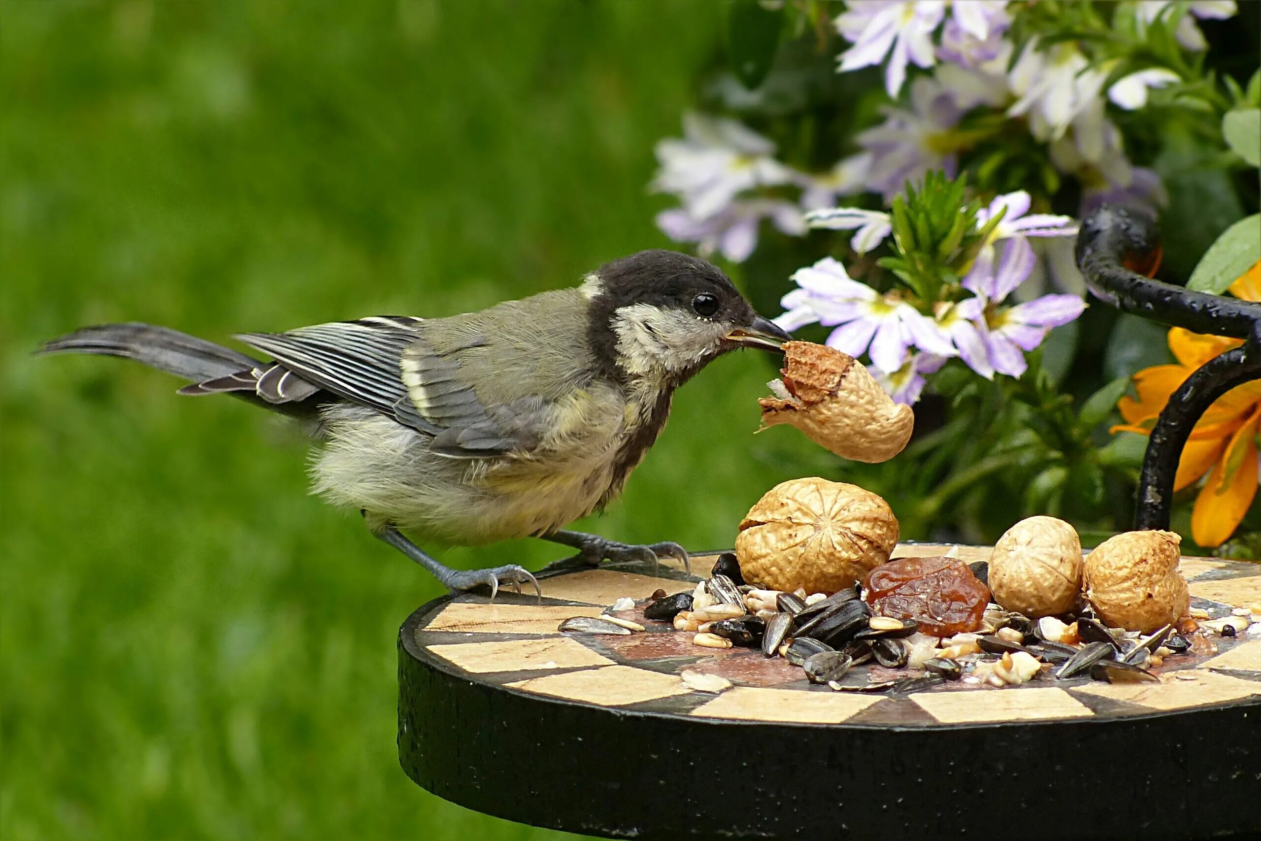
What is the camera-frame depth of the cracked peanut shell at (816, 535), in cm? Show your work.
Edges: (736, 536), (898, 536)
Real span across the view ≈ 2.7 cm
Span in pixels = 898 - 736 = 162 px
Focal length ≈ 12540 px
Depth = focal length * real span / span in pixels = 12540 * 2.7 / 162 = 209.0 cm
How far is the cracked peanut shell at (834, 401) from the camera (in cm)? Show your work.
Edges: (770, 385), (913, 427)
Real span across the view ≈ 2.5 cm
Span in pixels = sqrt((913 - 770)^2 + (427 - 385)^2) = 149 px
Depth = focal length * real span / span in pixels = 12540 * 2.5 / 149 = 210.4 cm
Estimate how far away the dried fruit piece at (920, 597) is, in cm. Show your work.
Edges: (866, 597), (990, 597)
Real span across the view ≈ 2.0 cm
Span in pixels = 990 - 866 = 124 px
Depth = focal length * real span / span in pixels = 12540 * 2.0 / 124 = 202.3 cm
